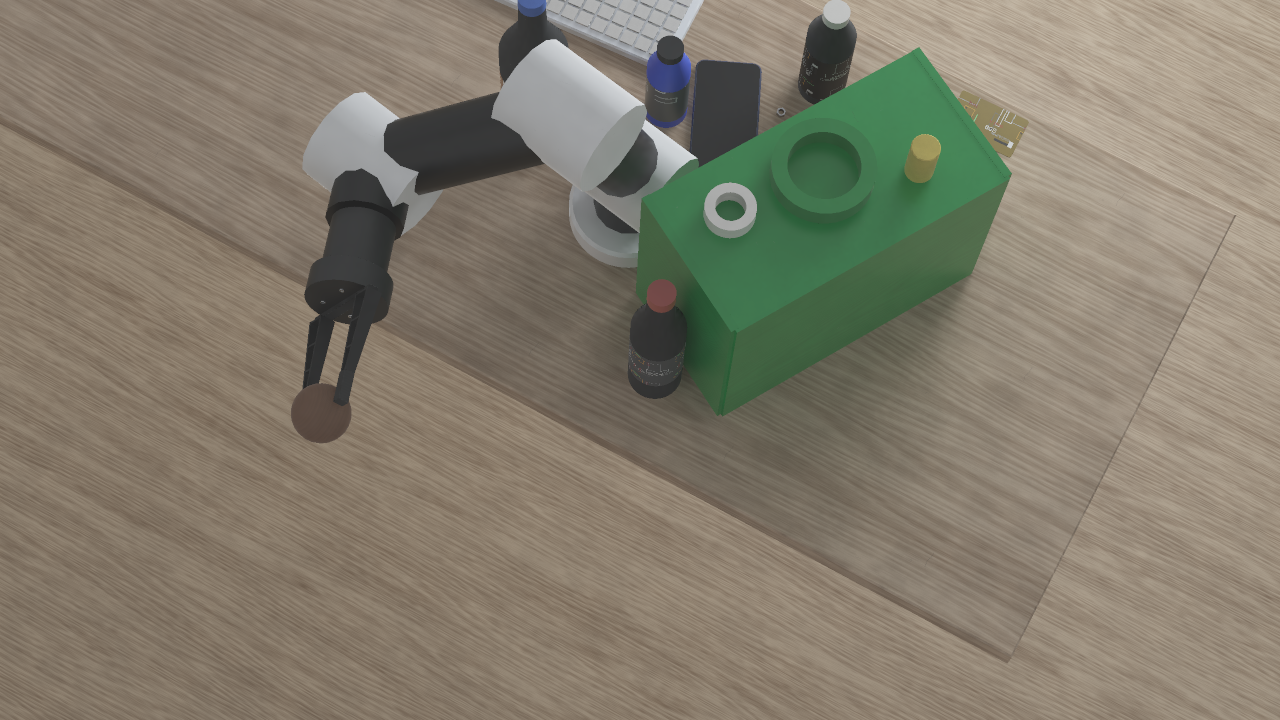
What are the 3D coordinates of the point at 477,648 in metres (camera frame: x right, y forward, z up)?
(-0.224, 3.183, -0.397)

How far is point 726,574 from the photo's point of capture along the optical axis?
3.23m

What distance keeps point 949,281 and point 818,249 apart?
0.965ft

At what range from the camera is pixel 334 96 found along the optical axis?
8.787 feet

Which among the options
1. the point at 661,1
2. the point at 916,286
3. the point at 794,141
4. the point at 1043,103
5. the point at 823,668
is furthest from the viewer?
the point at 1043,103

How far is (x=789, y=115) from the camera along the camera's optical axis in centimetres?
268.5

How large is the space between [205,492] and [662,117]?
3.255 ft

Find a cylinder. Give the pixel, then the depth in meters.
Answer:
(922,158), 2.333 meters

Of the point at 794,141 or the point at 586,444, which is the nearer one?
the point at 794,141

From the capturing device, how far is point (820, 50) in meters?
2.58

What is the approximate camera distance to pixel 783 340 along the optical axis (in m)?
2.43

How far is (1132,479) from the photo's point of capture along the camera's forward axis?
10.814 ft

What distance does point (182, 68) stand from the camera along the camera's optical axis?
105.76 inches

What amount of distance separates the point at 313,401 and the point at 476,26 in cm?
71.5

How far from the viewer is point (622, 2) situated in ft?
8.90

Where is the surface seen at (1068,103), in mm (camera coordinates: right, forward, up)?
(650, 3511, 389)

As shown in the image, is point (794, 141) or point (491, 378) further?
point (491, 378)

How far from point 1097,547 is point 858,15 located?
2.959 feet
